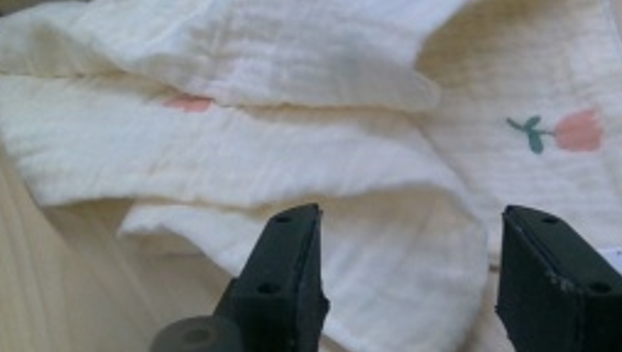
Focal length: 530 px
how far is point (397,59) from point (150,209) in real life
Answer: I'd say 9.4 cm.
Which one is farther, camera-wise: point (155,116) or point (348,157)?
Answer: Point (155,116) sits farther back.
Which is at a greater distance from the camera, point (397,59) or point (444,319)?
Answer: Looks like point (397,59).
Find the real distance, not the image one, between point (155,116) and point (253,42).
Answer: My estimate is 4.6 cm.
